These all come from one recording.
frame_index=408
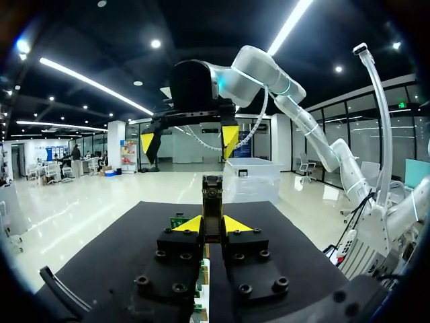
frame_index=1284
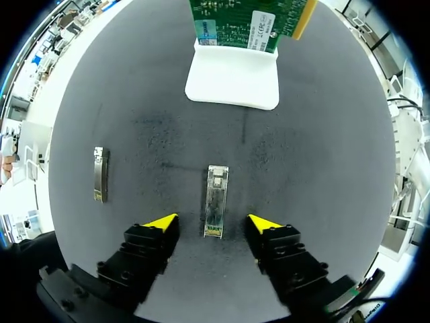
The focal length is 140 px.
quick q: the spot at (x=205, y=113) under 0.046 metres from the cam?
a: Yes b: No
b
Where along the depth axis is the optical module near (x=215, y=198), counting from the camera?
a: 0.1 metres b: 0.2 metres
a
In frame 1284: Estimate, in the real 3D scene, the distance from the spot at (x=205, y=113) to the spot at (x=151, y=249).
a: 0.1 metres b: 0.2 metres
a
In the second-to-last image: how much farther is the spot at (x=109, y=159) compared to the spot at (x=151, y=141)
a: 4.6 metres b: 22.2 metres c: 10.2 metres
a
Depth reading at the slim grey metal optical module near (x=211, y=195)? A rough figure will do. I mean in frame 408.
0.1 metres
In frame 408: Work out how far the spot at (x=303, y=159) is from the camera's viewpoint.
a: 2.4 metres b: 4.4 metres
b
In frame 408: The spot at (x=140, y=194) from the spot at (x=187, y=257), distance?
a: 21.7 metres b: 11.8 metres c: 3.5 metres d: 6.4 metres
c
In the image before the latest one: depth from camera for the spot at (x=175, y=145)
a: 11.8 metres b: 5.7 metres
b
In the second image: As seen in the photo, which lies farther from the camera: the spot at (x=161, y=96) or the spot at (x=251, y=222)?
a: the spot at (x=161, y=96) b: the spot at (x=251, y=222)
a
